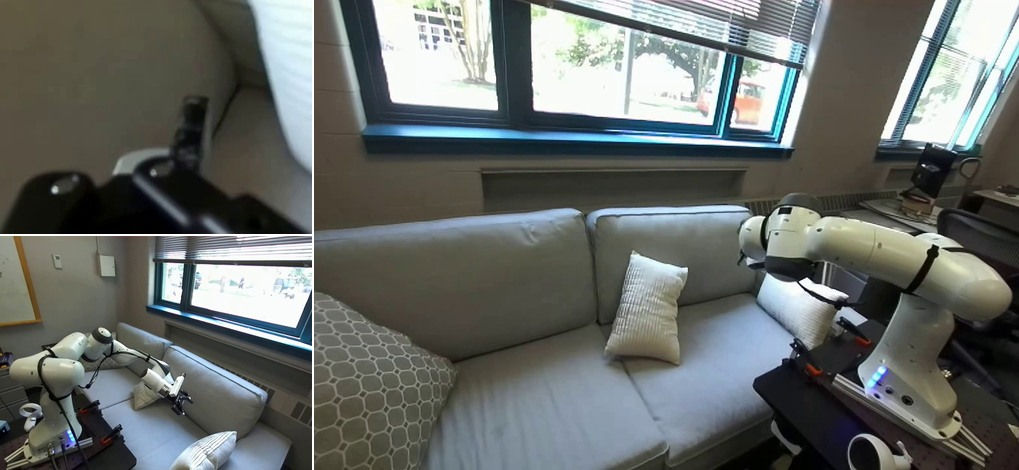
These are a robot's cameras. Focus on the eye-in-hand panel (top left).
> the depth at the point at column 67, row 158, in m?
It's roughly 0.460 m from the lens.
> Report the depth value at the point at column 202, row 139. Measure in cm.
I'd say 13.4 cm.
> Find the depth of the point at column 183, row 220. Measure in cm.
Estimated at 10.0 cm.
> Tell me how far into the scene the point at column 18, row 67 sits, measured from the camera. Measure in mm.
441 mm or so.
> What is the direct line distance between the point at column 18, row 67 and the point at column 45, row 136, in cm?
About 5.6 cm.
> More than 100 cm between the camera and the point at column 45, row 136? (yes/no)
No
